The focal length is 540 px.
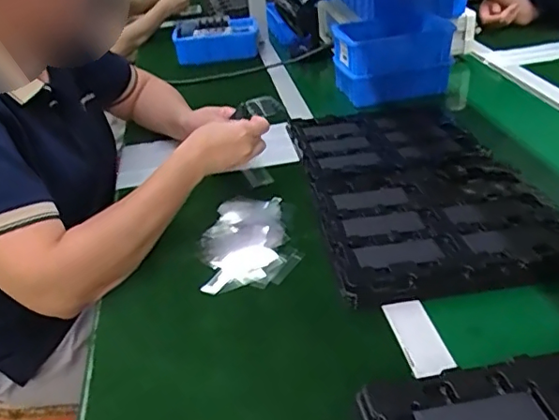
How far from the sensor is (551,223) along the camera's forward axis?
0.617 m

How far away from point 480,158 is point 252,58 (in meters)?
0.676

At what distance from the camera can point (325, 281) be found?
0.593 metres

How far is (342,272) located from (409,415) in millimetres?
199

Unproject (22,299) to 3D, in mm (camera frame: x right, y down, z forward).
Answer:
(-273, 95, 575)

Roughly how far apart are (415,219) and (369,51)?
432 millimetres

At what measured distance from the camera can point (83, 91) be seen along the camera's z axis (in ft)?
2.764

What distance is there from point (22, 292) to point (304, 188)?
1.230 feet

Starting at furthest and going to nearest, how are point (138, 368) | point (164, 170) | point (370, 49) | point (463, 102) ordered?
point (463, 102) → point (370, 49) → point (164, 170) → point (138, 368)

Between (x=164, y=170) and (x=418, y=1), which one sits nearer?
(x=164, y=170)

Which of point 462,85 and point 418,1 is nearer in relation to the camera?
point 418,1

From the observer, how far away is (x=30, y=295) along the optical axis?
0.571m

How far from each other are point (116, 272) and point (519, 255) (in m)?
0.441

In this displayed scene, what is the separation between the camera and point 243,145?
703 millimetres

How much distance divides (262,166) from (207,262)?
23.9 cm

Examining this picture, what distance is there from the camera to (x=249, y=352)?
20.58 inches

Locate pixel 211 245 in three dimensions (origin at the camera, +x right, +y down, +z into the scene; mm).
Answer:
(-85, 44, 672)

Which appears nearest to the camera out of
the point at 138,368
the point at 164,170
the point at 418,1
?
the point at 138,368

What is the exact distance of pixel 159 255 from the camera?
660mm

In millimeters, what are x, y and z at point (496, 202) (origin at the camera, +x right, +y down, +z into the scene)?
(262, -10, 651)

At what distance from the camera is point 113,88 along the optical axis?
0.911 meters

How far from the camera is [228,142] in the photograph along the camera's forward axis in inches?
27.22

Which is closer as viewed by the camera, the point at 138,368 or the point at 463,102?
the point at 138,368
